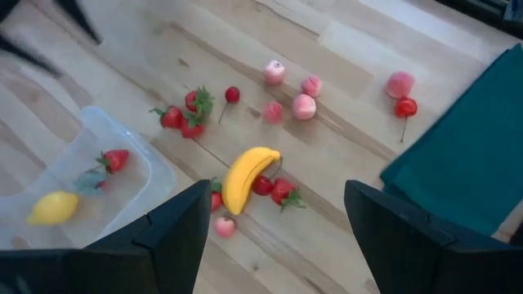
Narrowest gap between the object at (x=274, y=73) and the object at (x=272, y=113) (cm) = 3.1
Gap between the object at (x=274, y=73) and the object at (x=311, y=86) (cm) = 2.8
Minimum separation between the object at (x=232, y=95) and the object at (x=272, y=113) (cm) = 3.8
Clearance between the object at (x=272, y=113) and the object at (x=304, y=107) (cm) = 1.6
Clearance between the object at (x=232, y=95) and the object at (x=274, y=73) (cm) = 4.0
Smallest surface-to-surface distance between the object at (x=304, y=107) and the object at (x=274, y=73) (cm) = 3.7
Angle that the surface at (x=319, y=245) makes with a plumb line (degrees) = 90
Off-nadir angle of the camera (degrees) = 15
